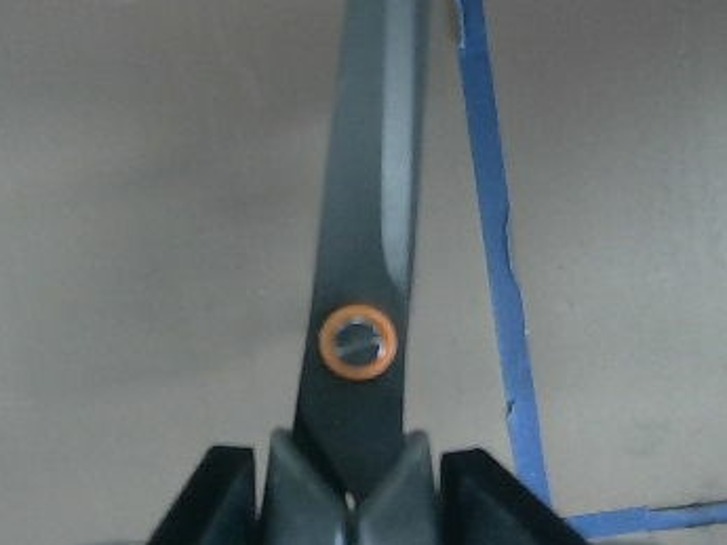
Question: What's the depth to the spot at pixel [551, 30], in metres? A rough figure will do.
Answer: 0.31

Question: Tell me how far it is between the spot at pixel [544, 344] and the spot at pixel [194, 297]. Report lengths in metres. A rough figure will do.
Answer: 0.12

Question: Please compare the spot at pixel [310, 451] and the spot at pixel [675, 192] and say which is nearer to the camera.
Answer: spot at pixel [310, 451]

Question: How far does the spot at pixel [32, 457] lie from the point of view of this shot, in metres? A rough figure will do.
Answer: 0.35

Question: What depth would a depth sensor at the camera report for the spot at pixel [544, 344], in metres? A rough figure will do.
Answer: 0.34

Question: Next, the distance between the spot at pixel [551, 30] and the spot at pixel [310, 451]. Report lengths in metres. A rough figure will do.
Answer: 0.21

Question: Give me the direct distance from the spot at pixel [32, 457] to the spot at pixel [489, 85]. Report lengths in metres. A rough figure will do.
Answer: 0.21

